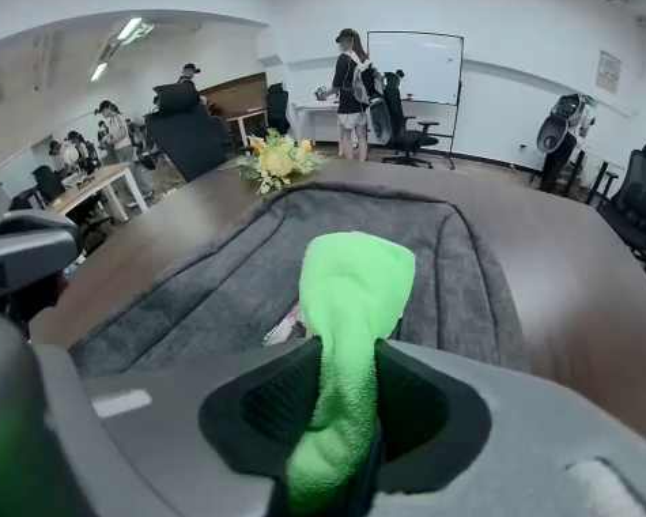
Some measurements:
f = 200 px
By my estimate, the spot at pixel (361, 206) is twenty-eight centimetres from the camera.
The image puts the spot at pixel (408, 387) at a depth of seven centimetres.
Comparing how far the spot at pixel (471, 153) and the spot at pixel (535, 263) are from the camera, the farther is the spot at pixel (471, 153).
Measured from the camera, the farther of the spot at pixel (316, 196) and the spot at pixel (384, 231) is the spot at pixel (316, 196).
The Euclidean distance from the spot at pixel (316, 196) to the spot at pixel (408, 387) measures twenty-seven centimetres.
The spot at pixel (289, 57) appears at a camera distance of two hundred thirty-five centimetres.
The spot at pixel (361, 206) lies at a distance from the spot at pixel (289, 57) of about three hundred seventy centimetres.
